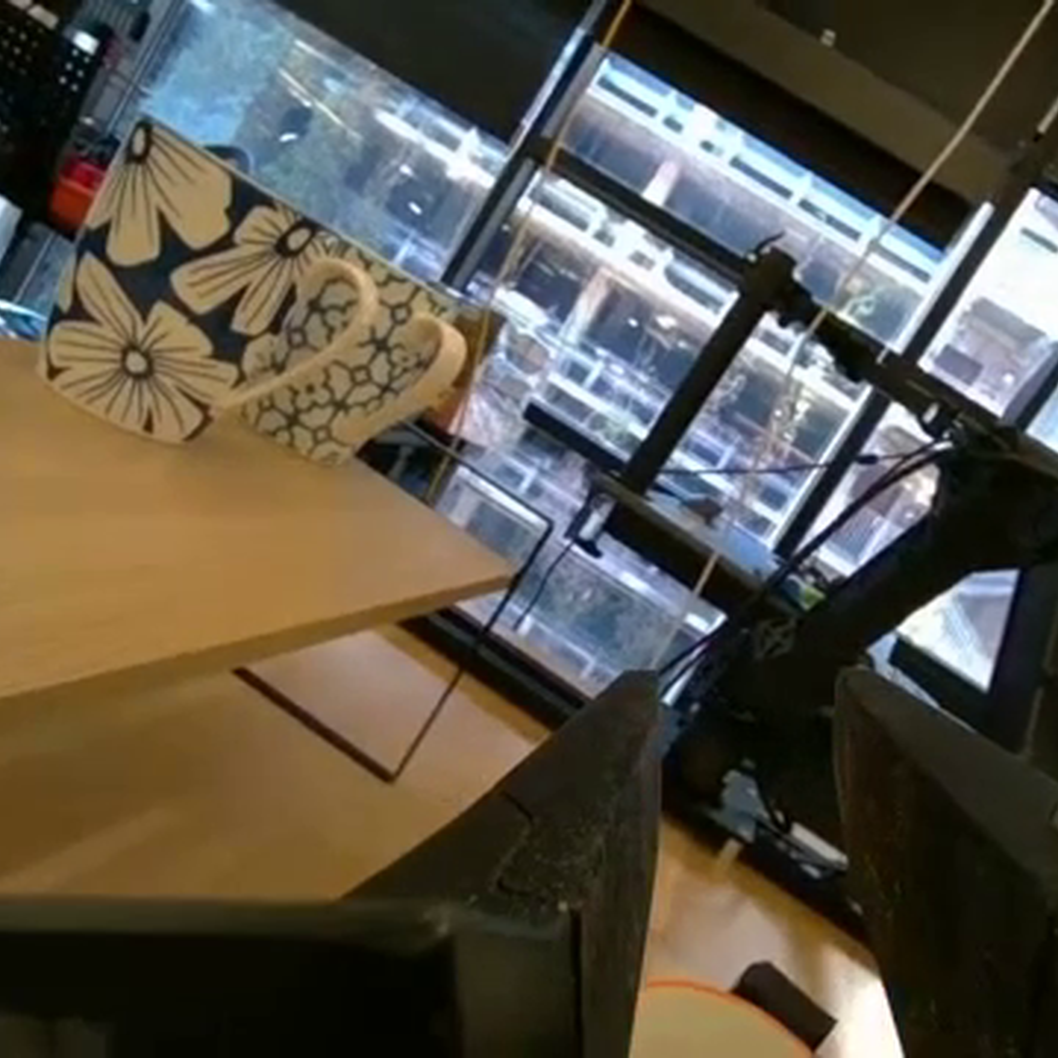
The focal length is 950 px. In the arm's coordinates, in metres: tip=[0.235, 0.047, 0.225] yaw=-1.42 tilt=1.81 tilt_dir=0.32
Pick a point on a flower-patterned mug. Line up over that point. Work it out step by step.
Flower-patterned mug: at (198, 254)
Going straight down, the gripper lands: below the picture
Offset right in the picture ≈ -0.215 m
Offset up in the picture ≈ 0.250 m
Picture right, in the arm's axes = (cos(yaw), sin(yaw)) = (cos(-1.42), sin(-1.42)) = (0.150, -0.989)
Picture up, in the arm's axes = (-sin(yaw), cos(yaw)) = (0.989, 0.150)
Move = offset right · picture right + offset up · picture up = -0.215 · (0.150, -0.989) + 0.250 · (0.989, 0.150) = (0.215, 0.250) m
Target = tip + move = (0.235, 0.047) + (0.215, 0.250) = (0.450, 0.297) m
Length of the move = √(0.215² + 0.250²) = 0.330 m
Already lined up (within 0.02 m)? 0.330 ≥ 0.02, so no
